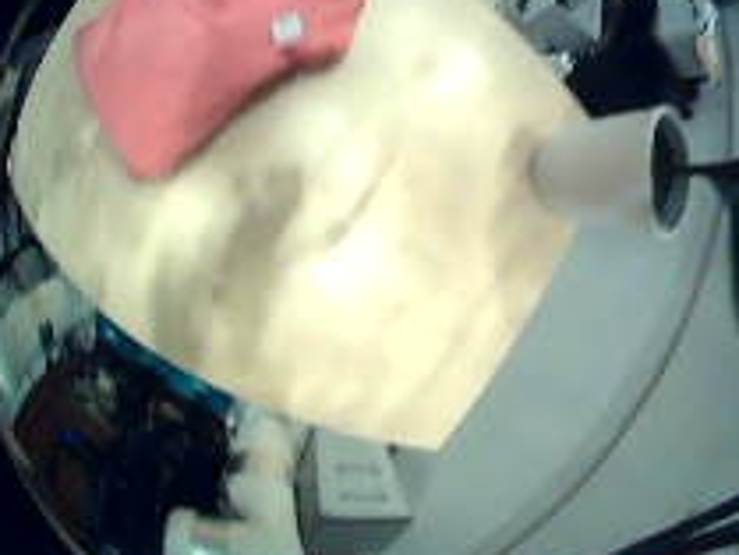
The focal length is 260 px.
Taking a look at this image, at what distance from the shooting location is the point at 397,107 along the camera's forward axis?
0.311m

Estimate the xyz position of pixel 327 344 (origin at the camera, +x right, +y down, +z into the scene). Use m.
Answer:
(-0.065, 0.101, 0.406)

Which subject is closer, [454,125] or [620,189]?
[620,189]

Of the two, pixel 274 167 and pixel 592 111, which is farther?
pixel 592 111

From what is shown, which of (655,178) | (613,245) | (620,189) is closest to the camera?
(620,189)

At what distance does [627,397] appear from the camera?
47.5cm

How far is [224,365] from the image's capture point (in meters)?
0.396

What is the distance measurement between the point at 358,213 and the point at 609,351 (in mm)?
806

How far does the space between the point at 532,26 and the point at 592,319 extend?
4.193ft

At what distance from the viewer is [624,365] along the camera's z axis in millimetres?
515

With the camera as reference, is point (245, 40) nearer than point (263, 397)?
Yes

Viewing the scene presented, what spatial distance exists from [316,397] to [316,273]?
21.3 cm

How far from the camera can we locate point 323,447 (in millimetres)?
1168

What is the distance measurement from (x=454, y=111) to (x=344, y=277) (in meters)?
0.286

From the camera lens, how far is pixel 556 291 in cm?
81.8

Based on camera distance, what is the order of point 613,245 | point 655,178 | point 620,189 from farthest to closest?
point 613,245 → point 655,178 → point 620,189

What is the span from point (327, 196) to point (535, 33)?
4.259ft

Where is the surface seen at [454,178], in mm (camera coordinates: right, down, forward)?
(119, -143, 351)

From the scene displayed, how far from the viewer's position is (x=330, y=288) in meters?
0.380

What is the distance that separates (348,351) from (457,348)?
187 millimetres

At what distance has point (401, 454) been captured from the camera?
127.7cm

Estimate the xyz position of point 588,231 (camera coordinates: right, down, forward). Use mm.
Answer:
(803, -152, 753)

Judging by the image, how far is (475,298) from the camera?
419mm
